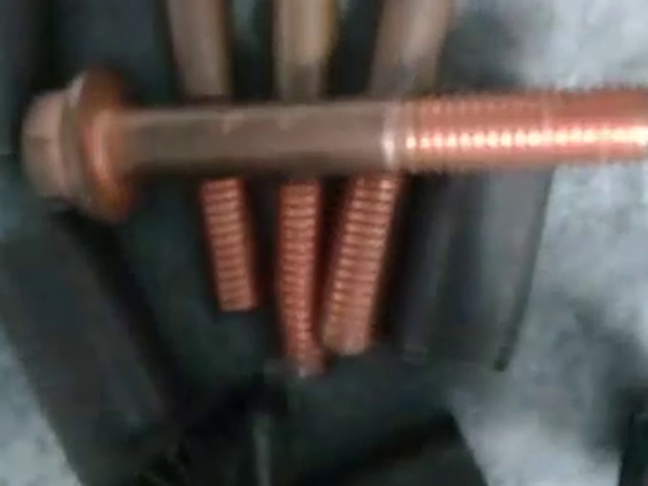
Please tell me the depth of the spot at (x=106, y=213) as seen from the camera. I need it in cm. Looks like 10.9 cm.
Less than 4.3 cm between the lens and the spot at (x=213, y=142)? No
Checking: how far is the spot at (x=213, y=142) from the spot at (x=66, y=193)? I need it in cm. approx 2.0 cm
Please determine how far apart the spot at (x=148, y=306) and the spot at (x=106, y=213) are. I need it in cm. They're about 1.7 cm apart.
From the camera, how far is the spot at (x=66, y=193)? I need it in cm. I'd estimate 10.6 cm.
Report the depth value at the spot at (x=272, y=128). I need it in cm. Estimated at 10.1 cm.
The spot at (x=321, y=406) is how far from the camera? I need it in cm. Maybe 12.1 cm.
